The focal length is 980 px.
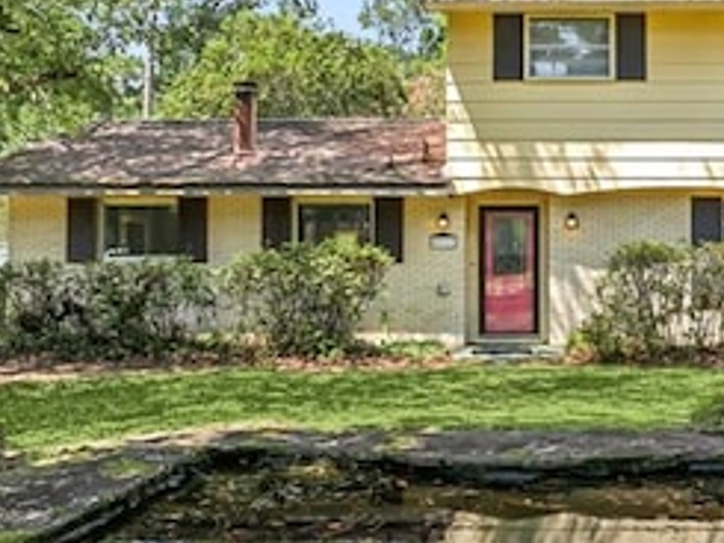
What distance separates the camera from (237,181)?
15.3m

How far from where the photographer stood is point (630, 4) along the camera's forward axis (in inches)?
512

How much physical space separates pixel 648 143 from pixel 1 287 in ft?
30.4

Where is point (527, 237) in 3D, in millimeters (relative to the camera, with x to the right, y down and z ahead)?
(2498, -508, 14726)

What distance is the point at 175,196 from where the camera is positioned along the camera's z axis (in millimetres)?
15656

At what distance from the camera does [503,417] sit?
910cm

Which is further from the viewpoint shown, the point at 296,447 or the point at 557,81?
the point at 557,81

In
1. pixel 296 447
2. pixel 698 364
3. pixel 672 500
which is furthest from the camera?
pixel 698 364

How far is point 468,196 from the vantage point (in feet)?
47.8

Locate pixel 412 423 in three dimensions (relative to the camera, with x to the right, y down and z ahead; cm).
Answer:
(48, 133, 895)

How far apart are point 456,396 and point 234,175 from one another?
6.47 metres

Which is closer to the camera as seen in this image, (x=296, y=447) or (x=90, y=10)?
(x=296, y=447)

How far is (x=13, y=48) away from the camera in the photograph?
1369 cm

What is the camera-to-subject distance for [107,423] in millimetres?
9745

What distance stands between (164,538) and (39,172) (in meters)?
10.8

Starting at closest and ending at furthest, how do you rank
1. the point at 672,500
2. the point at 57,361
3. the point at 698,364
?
the point at 672,500, the point at 698,364, the point at 57,361

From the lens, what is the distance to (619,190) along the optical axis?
13.7 meters

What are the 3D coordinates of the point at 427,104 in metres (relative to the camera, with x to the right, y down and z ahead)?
(1.88, -4.77, 28.10)

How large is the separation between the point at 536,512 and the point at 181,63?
94.7ft

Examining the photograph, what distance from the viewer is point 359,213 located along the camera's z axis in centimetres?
1531

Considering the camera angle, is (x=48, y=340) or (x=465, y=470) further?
(x=48, y=340)

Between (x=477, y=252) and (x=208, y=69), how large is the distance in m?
17.1

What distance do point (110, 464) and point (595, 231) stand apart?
8290 millimetres
